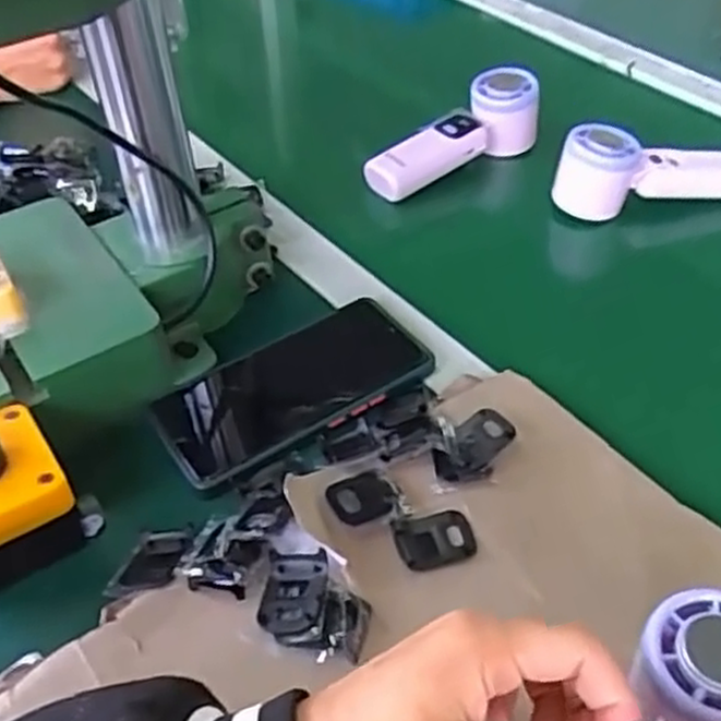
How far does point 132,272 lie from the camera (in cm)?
50.2

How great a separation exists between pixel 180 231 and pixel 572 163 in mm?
290

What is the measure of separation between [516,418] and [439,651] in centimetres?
20.2

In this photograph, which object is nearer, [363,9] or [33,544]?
[33,544]

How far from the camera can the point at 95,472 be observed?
472 mm

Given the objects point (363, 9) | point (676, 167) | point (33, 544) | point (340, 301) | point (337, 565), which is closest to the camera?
point (337, 565)

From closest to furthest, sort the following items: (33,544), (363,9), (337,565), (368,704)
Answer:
1. (368,704)
2. (337,565)
3. (33,544)
4. (363,9)

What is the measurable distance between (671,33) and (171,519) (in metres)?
0.84

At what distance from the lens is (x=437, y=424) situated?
45.1 centimetres

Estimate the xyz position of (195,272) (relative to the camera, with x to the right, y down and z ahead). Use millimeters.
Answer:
(-100, -54, 504)

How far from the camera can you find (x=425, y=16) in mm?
1039

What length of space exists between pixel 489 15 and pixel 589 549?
762 millimetres

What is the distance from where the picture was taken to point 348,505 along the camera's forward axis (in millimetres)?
418

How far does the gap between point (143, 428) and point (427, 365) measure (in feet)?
0.56

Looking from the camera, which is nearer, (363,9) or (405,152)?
(405,152)

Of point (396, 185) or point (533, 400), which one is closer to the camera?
point (533, 400)

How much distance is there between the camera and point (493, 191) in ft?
2.27

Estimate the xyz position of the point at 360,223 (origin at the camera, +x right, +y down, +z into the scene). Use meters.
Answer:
(0.000, -0.121, 0.720)

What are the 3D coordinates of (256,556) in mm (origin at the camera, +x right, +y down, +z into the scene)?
(-51, 96, 403)

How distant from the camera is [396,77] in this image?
1186 mm

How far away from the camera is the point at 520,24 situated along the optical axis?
89.8 centimetres

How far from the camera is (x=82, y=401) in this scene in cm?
46.2

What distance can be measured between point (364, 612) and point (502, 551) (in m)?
0.08
